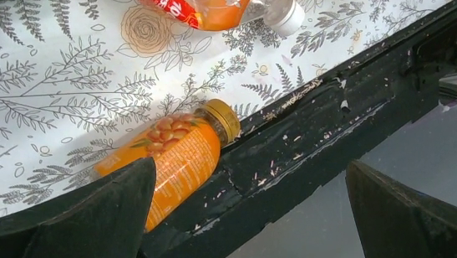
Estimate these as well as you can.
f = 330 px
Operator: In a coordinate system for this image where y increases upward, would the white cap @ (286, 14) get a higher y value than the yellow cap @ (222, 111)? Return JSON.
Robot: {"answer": "yes"}
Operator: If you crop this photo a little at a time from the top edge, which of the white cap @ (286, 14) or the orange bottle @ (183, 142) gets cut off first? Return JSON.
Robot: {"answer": "the white cap"}
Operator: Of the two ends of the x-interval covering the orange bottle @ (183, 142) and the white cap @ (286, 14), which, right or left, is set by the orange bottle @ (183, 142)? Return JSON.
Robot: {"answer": "left"}
